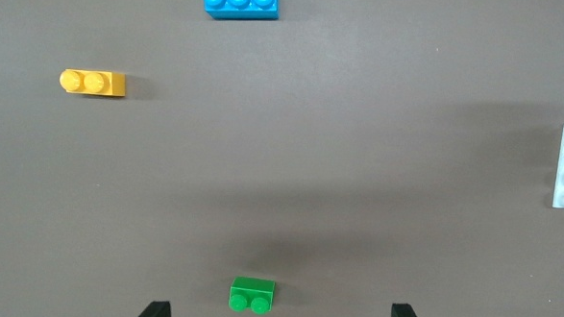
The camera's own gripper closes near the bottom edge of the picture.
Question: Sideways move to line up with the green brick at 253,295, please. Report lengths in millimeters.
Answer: left: 68 mm

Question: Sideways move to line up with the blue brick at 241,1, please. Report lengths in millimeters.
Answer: left: 72 mm

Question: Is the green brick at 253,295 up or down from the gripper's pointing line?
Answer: down

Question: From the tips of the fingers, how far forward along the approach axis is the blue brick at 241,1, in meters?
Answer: 0.326 m

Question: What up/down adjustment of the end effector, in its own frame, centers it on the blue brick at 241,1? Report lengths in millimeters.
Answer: up: 248 mm

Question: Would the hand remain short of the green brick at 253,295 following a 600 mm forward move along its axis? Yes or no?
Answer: no

